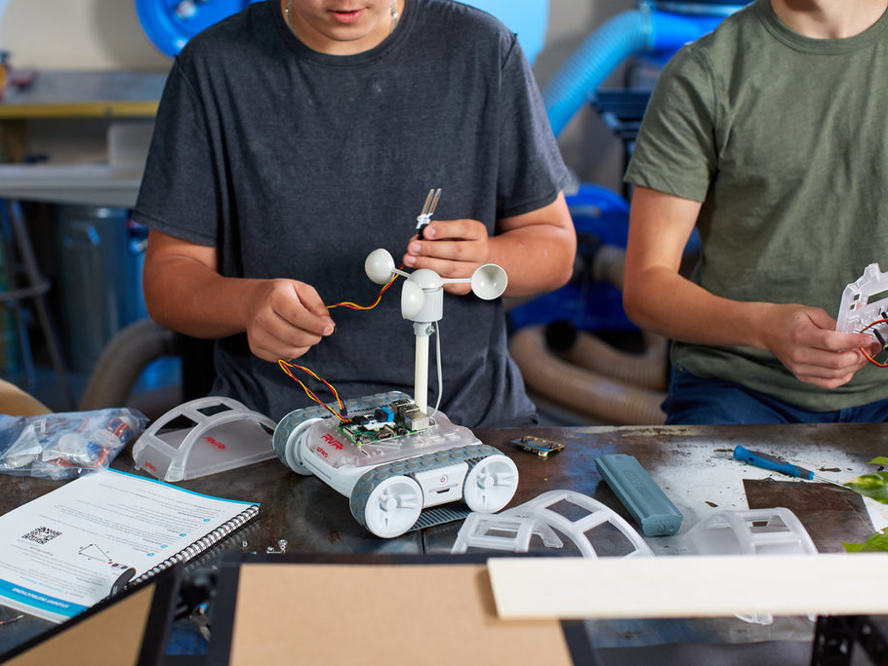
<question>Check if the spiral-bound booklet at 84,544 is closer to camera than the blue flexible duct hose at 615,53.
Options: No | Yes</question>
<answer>Yes</answer>
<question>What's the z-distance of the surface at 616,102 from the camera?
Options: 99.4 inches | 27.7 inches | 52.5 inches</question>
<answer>99.4 inches</answer>
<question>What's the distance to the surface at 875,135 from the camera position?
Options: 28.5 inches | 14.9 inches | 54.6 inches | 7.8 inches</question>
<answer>54.6 inches</answer>
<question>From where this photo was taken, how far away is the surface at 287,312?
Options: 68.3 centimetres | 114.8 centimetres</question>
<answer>114.8 centimetres</answer>
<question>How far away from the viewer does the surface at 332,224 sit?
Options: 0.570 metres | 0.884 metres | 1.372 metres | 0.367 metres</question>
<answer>1.372 metres</answer>
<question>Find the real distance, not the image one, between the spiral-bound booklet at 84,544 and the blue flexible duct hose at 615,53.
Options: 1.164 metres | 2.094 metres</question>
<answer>2.094 metres</answer>
